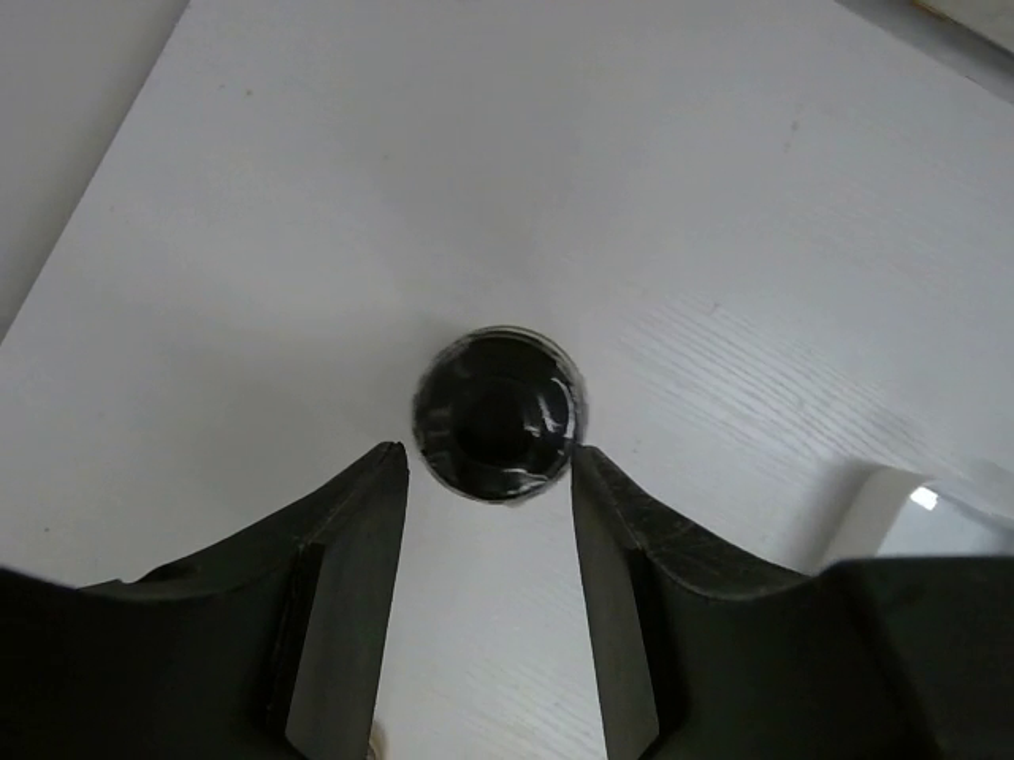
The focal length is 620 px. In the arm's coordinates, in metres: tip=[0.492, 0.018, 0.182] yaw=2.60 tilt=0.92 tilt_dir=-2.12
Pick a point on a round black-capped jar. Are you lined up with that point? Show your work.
Round black-capped jar: at (498, 410)
Going straight down, the gripper lands at: (493, 444)
Offset right in the image ≈ 0.002 m
Offset up in the image ≈ 0.010 m
Image right, in the arm's axes = (cos(yaw), sin(yaw)) = (cos(2.60), sin(2.60)) = (-0.857, 0.516)
Image up, in the arm's axes = (-sin(yaw), cos(yaw)) = (-0.516, -0.857)
Move = offset right · image right + offset up · image up = 0.002 · (-0.857, 0.516) + 0.010 · (-0.516, -0.857) = (-0.007, -0.008) m
Target = tip + move = (0.492, 0.018) + (-0.007, -0.008) = (0.485, 0.010) m
Distance to move = √((-0.007)² + (-0.008)²) = 0.011 m
Lined up (within 0.02 m)? 0.011 < 0.02, so yes
